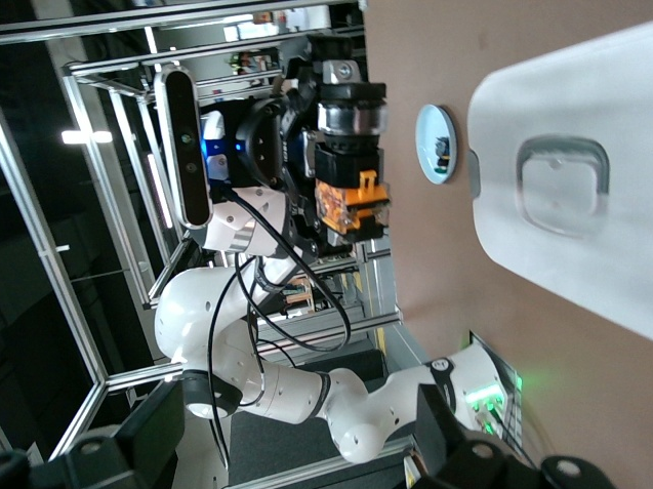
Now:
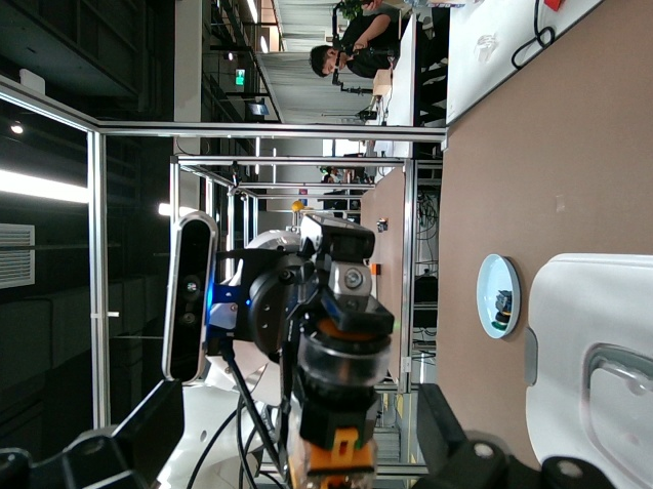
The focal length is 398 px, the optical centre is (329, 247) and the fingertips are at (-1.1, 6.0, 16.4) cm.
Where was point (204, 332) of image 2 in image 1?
[207, 178]
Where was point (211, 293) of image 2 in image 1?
[204, 143]
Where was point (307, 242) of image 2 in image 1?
[290, 64]
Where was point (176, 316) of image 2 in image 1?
[180, 167]
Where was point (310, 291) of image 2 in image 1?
[305, 99]
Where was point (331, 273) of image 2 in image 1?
[324, 71]
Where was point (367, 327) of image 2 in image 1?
[368, 92]
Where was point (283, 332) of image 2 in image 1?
[282, 156]
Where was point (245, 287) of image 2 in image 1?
[230, 136]
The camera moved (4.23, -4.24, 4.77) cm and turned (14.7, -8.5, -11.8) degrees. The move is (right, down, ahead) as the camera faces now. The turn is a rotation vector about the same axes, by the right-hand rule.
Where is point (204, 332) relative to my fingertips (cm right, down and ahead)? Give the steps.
Match in image 1: (207, 178)
Lens distortion: small
With the camera's turn undone = (207, 178) rotated by (-14.7, 8.5, 11.8) degrees = (276, 264)
Parallax in x = 276 − 204 = 72 px
Pixels from centre = 276 − 329 = -53 px
Depth = (focal length × move right − pixels from centre × move ahead) / parallax = (398 × 4.23 − (-53) × 4.77) / 72 = (1683.54 − (-252.81)) / 72 = 1936.35 / 72 = 26.9 cm
Right of the camera = (x − centre x) × depth / focal length = (204 − 329) × 26.9 / 398 = -8.4 cm
Down from the camera = (y − centre y) × depth / focal length = (332 − 247) × 26.9 / 398 = 5.7 cm
Offset = (right, down, depth) − fingertips = (-8.4, 5.7, 26.9) − (-1.1, 6.0, 16.4) = (-7.3, -0.3, 10.5) cm
Would the fingertips close on that exact spot? no
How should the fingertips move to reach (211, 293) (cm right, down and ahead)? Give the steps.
Match in image 1: (204, 143)
Lens distortion: small
With the camera's turn undone = (204, 143) rotated by (-14.7, 8.5, 11.8) degrees = (282, 233)
Parallax in x = 282 − 211 = 71 px
Pixels from centre = 282 − 329 = -47 px
Depth = (focal length × move right − pixels from centre × move ahead) / parallax = (398 × 4.23 − (-47) × 4.77) / 71 = (1683.54 − (-224.19)) / 71 = 1907.73 / 71 = 26.9 cm
Right of the camera = (x − centre x) × depth / focal length = (211 − 329) × 26.9 / 398 = -8.0 cm
Down from the camera = (y − centre y) × depth / focal length = (293 − 247) × 26.9 / 398 = 3.1 cm
Offset = (right, down, depth) − fingertips = (-8.0, 3.1, 26.9) − (-1.1, 6.0, 16.4) = (-6.9, -2.9, 10.5) cm
Would the fingertips close on that exact spot? no
